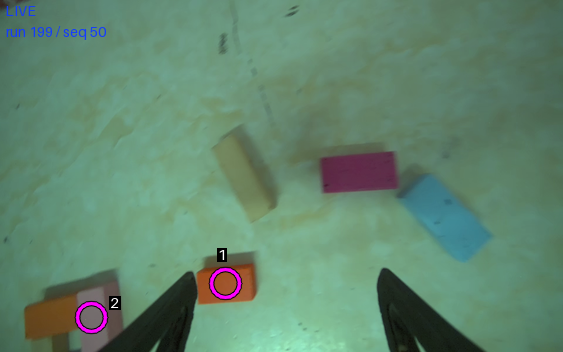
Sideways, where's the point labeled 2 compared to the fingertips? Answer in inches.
6.9 left
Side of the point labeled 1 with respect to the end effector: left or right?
left
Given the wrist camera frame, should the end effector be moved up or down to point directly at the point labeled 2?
down
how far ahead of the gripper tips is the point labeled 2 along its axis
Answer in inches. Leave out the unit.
1.6
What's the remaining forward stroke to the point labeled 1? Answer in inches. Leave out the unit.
1.9
